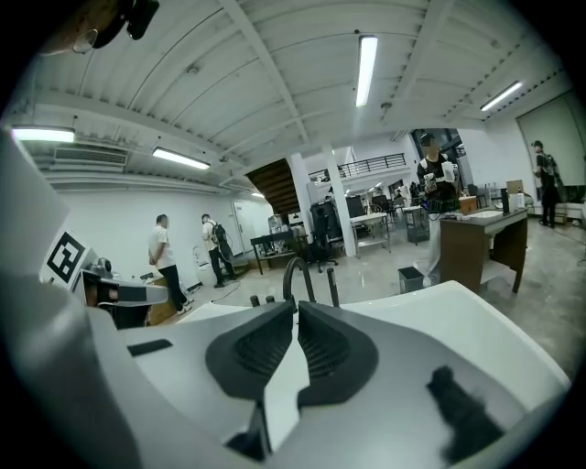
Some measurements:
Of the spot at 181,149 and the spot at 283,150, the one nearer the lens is the spot at 181,149.
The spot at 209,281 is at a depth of 3.02 m.
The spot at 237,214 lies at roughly 4.84 m from the camera.
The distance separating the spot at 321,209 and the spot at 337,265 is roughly 1.14 m.
